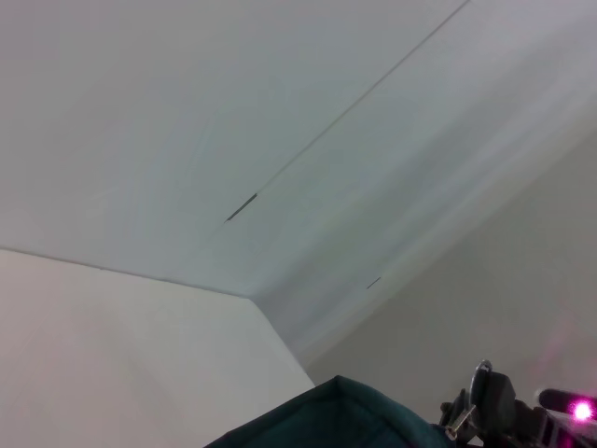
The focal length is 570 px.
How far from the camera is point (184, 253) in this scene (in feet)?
2.053

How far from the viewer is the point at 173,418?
18.64 inches

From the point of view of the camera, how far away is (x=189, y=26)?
0.372 meters

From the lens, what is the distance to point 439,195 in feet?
3.312

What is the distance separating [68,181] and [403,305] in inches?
46.41

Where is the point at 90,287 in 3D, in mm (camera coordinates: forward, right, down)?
(520, -182, 55)

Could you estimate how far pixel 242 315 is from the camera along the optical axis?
83.0cm

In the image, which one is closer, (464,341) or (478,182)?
(478,182)

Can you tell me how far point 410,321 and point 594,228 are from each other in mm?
519

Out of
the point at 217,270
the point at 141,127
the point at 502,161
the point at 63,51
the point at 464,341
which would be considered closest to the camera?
the point at 63,51

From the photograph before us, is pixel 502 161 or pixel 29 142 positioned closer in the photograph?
pixel 29 142

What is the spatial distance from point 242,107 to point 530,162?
95.4 centimetres

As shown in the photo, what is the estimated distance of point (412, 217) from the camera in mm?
1017

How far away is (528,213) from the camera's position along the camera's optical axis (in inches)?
58.21

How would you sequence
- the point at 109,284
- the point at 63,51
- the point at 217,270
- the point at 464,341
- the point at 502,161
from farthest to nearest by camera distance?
the point at 464,341 → the point at 502,161 → the point at 217,270 → the point at 109,284 → the point at 63,51

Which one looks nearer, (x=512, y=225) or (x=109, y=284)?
(x=109, y=284)

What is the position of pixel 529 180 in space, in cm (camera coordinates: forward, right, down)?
(141.3, 58.6, -11.5)

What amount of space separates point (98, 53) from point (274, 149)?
233 mm

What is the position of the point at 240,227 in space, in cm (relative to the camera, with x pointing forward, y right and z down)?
(65.0, -5.9, 0.0)

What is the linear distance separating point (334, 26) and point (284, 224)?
30.1 centimetres

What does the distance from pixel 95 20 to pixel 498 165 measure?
0.922 meters

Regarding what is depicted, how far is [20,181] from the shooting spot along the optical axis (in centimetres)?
39.8

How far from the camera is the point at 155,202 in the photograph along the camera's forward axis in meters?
0.511
